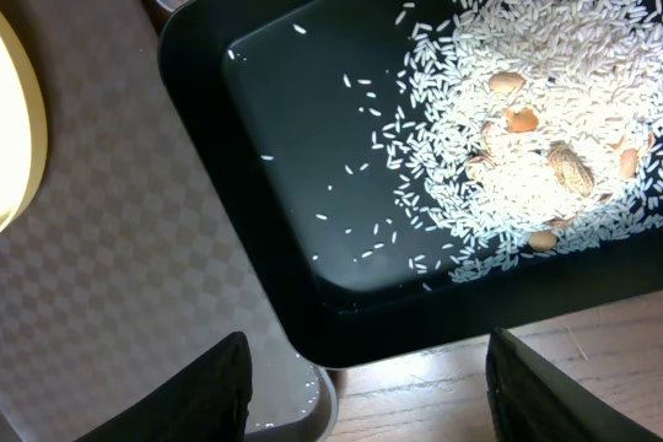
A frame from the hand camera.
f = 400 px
* **gripper move toward the black tray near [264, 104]:** left by 2.1in, up by 1.5in, forward by 5.8in
* **jaw tips to the yellow plate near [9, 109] forward along the gripper's axis:** 6.8in
* **end effector line-up move for the yellow plate:** left by 8.5in, up by 1.3in
